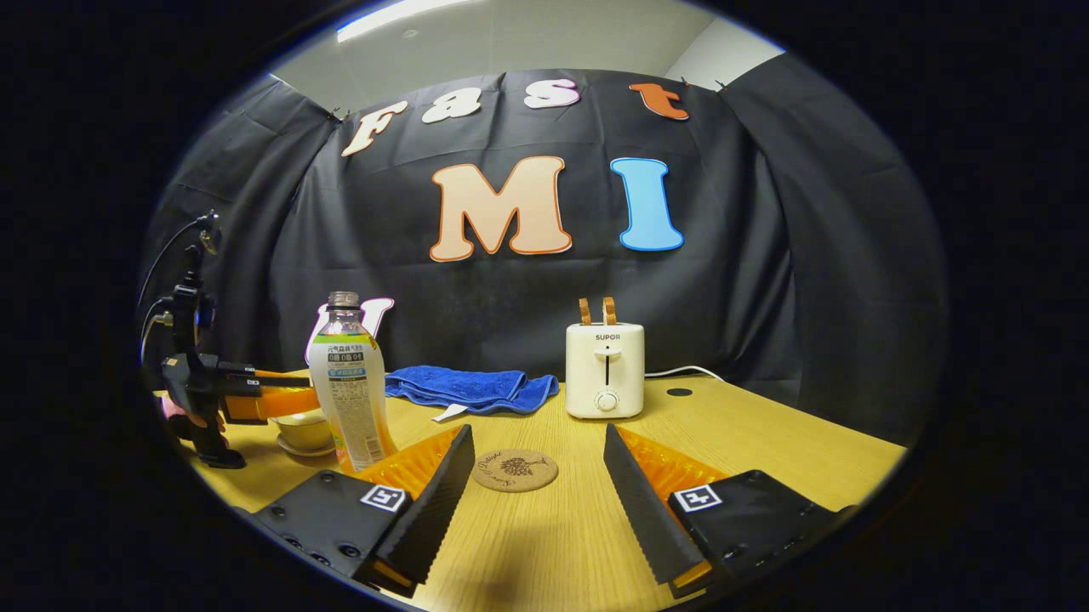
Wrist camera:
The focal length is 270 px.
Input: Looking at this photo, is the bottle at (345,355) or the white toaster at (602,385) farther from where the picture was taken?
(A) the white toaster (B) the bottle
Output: (A) the white toaster
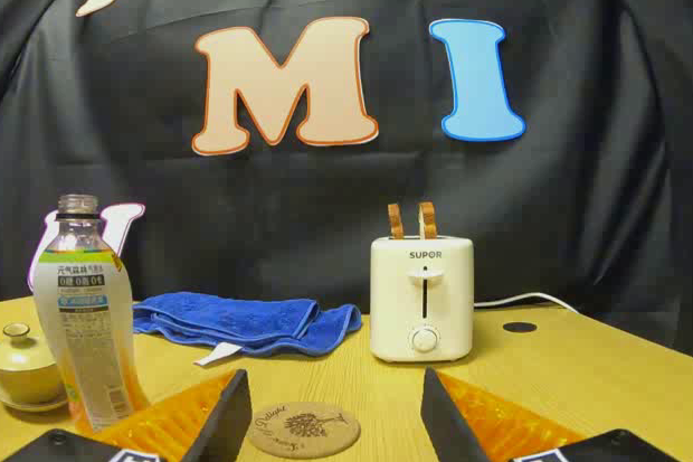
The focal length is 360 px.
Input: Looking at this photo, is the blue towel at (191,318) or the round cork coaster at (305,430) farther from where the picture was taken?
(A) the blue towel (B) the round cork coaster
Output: (A) the blue towel
